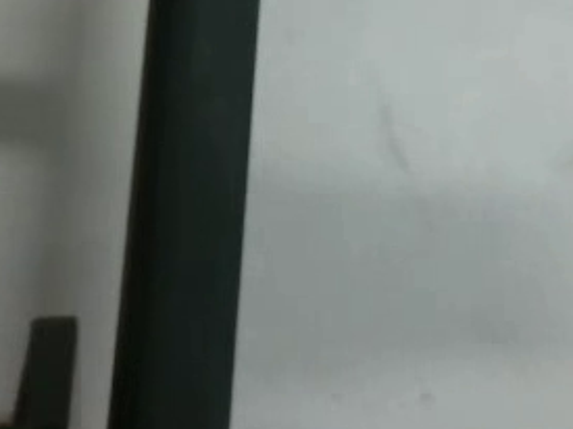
(1) How far away from the viewer does the spot at <96, 253> sit? [m]
Solution: 0.239
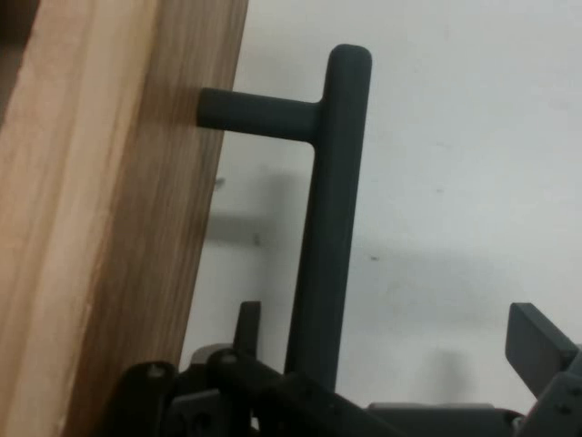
(2) How far away from the viewer does the spot at <390, 25> sit? [m]
Solution: 0.275
